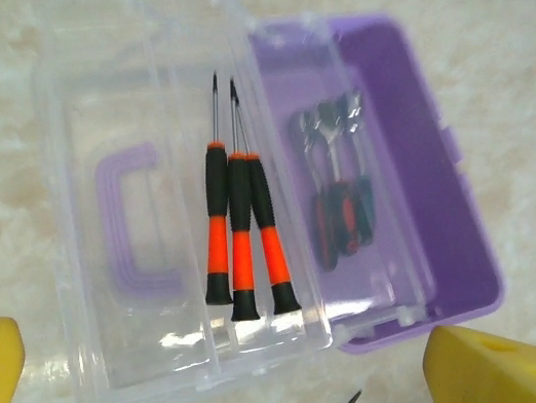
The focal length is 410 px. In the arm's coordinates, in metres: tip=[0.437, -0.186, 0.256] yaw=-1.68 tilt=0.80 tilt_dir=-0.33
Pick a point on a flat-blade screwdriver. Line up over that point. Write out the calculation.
Flat-blade screwdriver: pixel (244, 310)
Spot straight below the gripper: (157, 332)
Error right in the image ≈ 0.038 m
Error up in the image ≈ 0.012 m
Image right, in the arm's axes = (cos(yaw), sin(yaw)) = (cos(-1.68), sin(-1.68)) = (-0.109, -0.994)
Image up, in the arm's axes = (-sin(yaw), cos(yaw)) = (0.994, -0.109)
Move = error right × image right + error up × image up = 0.038 × (-0.109, -0.994) + 0.012 × (0.994, -0.109) = (0.008, -0.039) m
Goal = tip + move = (0.437, -0.186) + (0.008, -0.039) = (0.445, -0.225) m
Length of the move = √(0.008² + (-0.039)²) = 0.040 m
Lined up already (within 0.02 m)? 0.040 ≥ 0.02, so no
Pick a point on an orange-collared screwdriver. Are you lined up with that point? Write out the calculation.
Orange-collared screwdriver: pixel (218, 295)
Spot straight below the gripper: (157, 332)
Error right in the image ≈ 0.023 m
Error up in the image ≈ 0.020 m
Image right, in the arm's axes = (cos(yaw), sin(yaw)) = (cos(-1.68), sin(-1.68)) = (-0.109, -0.994)
Image up, in the arm's axes = (-sin(yaw), cos(yaw)) = (0.994, -0.109)
Move = error right × image right + error up × image up = 0.023 × (-0.109, -0.994) + 0.020 × (0.994, -0.109) = (0.017, -0.025) m
Goal = tip + move = (0.437, -0.186) + (0.017, -0.025) = (0.454, -0.211) m
Length of the move = √(0.017² + (-0.025)²) = 0.030 m
Lined up (within 0.02 m)? 0.030 ≥ 0.02, so no
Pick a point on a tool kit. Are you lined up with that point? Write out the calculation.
Tool kit: pixel (197, 117)
Spot straight below the gripper: (157, 332)
Error right in the image ≈ 0.026 m
Error up in the image ≈ 0.190 m
Image right, in the arm's axes = (cos(yaw), sin(yaw)) = (cos(-1.68), sin(-1.68)) = (-0.109, -0.994)
Image up, in the arm's axes = (-sin(yaw), cos(yaw)) = (0.994, -0.109)
Move = error right × image right + error up × image up = 0.026 × (-0.109, -0.994) + 0.190 × (0.994, -0.109) = (0.186, -0.047) m
Goal = tip + move = (0.437, -0.186) + (0.186, -0.047) = (0.623, -0.233) m
Length of the move = √(0.186² + (-0.047)²) = 0.192 m
Lined up (within 0.02 m)? 0.192 ≥ 0.02, so no
